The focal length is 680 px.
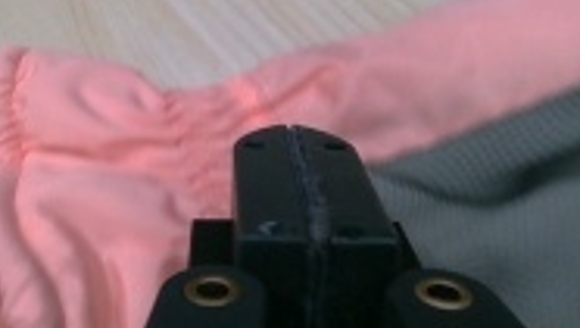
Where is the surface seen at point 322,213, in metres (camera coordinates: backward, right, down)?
(-0.087, 0.004, 0.006)

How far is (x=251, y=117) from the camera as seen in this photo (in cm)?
18.0

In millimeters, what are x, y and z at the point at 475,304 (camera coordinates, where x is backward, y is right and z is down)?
(-74, 19, 15)

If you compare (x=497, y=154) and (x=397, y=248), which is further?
(x=497, y=154)

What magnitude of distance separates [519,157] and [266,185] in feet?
0.266

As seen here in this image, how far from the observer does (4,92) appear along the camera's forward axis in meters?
0.179

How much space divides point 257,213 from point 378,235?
0.015 m

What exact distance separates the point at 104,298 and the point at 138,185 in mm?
31

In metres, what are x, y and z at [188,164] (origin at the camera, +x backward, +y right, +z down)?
(-0.173, -0.026, 0.000)

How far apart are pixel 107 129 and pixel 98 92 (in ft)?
0.046

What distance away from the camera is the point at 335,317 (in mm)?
81

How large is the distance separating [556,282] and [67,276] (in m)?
0.104

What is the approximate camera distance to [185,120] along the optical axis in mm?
180

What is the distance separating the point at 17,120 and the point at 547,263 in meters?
0.133

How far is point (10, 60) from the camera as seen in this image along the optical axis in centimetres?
18.5

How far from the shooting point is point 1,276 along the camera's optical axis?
0.489 feet

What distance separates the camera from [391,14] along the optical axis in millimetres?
220

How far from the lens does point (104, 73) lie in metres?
0.186

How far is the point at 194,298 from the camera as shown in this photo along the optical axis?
2.90 inches
